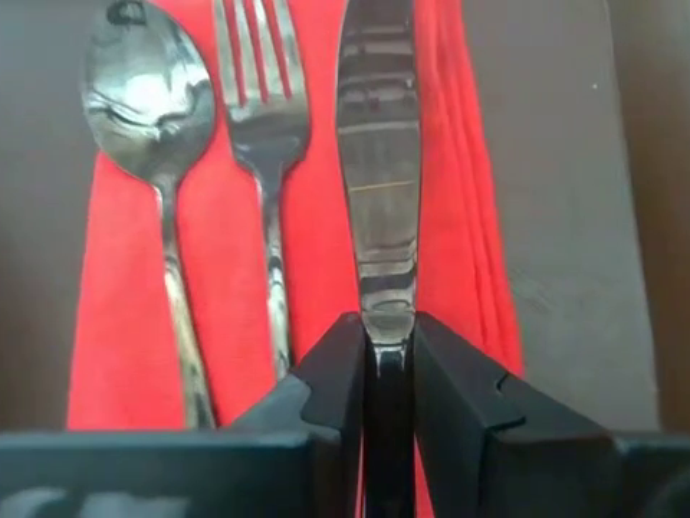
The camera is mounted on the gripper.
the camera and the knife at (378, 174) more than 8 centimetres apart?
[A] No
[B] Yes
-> [B]
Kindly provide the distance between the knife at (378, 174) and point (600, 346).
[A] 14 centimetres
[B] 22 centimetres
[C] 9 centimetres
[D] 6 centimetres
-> [D]
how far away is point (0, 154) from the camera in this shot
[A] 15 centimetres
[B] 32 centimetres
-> [A]
